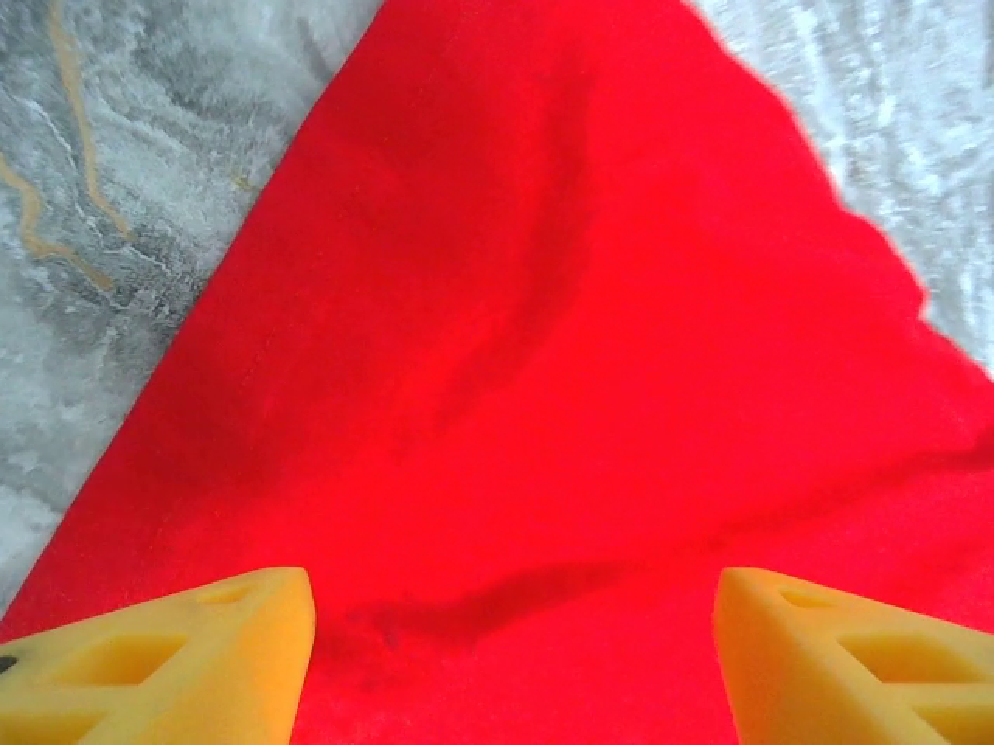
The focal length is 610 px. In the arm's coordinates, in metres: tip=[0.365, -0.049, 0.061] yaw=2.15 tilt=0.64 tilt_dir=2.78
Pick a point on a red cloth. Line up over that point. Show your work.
Red cloth: at (547, 345)
Spot straight below the gripper: (408, 523)
Gap right in the picture ≈ 0.034 m
Gap up in the picture ≈ 0.037 m
Picture right, in the arm's axes = (cos(yaw), sin(yaw)) = (cos(2.15), sin(2.15)) = (-0.547, 0.837)
Picture up, in the arm's axes = (-sin(yaw), cos(yaw)) = (-0.837, -0.547)
Move = gap right × picture right + gap up × picture up = 0.034 × (-0.547, 0.837) + 0.037 × (-0.837, -0.547) = (-0.050, 0.008) m
New position = tip + move = (0.365, -0.049) + (-0.050, 0.008) = (0.315, -0.041) m
Length of the move = √((-0.050)² + 0.008²) = 0.051 m
Lined up already (within 0.02 m)? 0.051 ≥ 0.02, so no
